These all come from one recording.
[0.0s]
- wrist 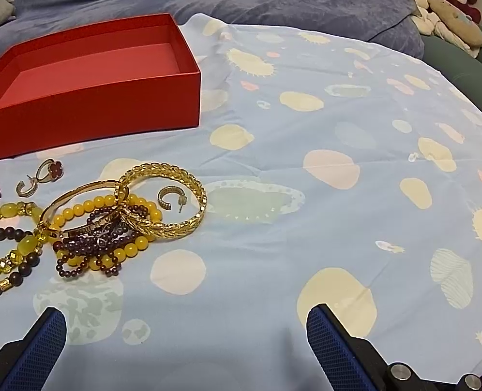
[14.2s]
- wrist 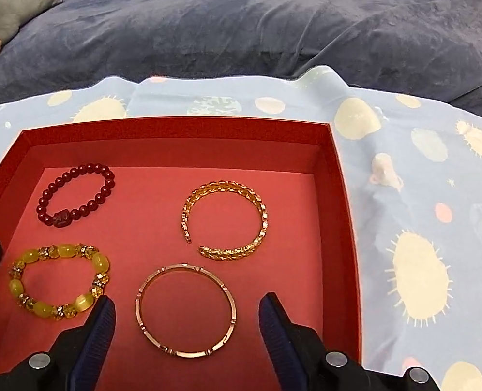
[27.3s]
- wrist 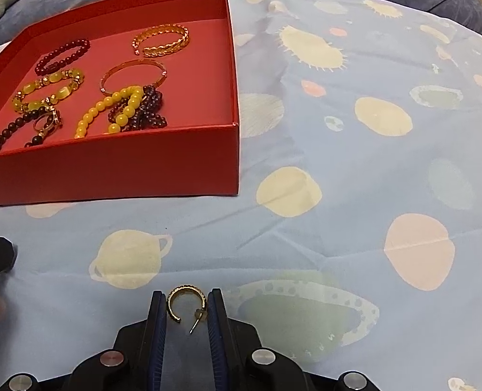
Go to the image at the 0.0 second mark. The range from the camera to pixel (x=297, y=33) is 50.1 cm.
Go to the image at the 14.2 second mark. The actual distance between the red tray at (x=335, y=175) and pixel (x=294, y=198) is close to 4.6 cm.
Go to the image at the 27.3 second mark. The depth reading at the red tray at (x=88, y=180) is 14.2 cm.
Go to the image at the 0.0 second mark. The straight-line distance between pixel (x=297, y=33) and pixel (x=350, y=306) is 50.9 cm.
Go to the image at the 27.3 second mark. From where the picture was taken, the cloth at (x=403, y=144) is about 18.3 cm away.
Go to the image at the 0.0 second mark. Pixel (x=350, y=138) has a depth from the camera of 25.9 cm.
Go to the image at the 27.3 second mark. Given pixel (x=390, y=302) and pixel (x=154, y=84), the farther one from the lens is pixel (x=154, y=84).
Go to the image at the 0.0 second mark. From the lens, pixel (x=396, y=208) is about 20.5 cm away.
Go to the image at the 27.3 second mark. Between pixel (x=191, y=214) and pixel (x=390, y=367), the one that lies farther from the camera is pixel (x=191, y=214).
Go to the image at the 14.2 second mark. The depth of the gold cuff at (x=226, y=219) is 20.1 cm.
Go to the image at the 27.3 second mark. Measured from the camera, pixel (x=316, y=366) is 11.0 cm away.
